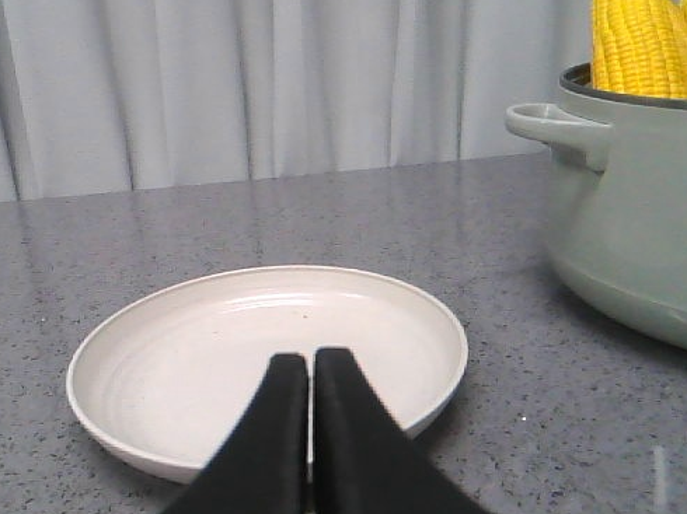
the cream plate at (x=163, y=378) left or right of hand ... left
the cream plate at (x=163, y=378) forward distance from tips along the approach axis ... 8.2 inches
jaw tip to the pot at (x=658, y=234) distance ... 10.7 inches
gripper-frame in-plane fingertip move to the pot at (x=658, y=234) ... right: 6.7 inches, then down: 2.2 inches
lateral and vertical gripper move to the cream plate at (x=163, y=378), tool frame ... left: 2.8 inches, then down: 5.4 inches
